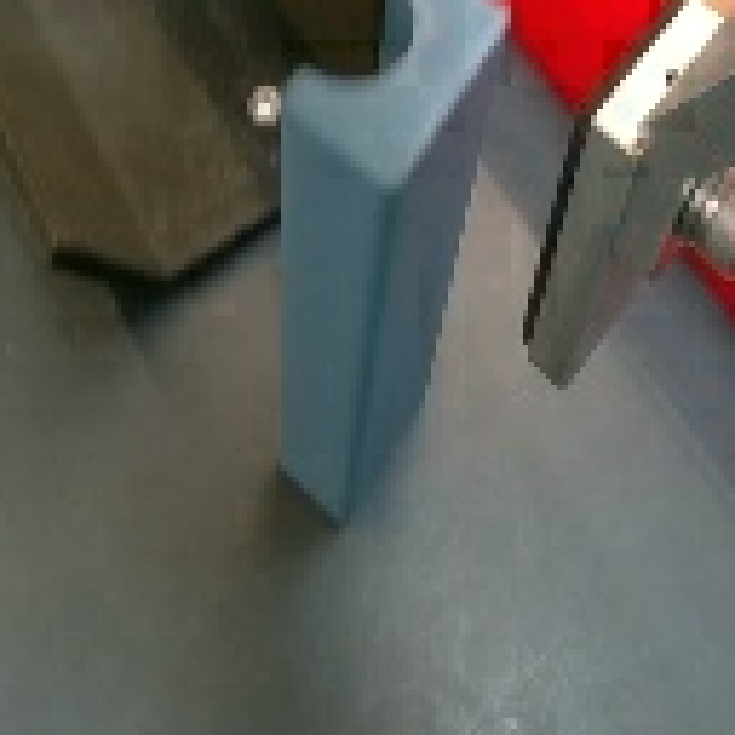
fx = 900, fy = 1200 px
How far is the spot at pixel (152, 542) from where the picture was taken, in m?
The depth is 0.218 metres.

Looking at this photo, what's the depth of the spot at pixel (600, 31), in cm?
25.9 centimetres, roughly.

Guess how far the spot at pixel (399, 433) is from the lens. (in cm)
Around 22.8 centimetres.

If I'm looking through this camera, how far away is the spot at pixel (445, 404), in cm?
It's roughly 24.0 centimetres from the lens.

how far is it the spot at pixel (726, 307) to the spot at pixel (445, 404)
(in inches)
Straight line: 3.4 inches.

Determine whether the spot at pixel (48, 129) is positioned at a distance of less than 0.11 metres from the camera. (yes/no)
No.

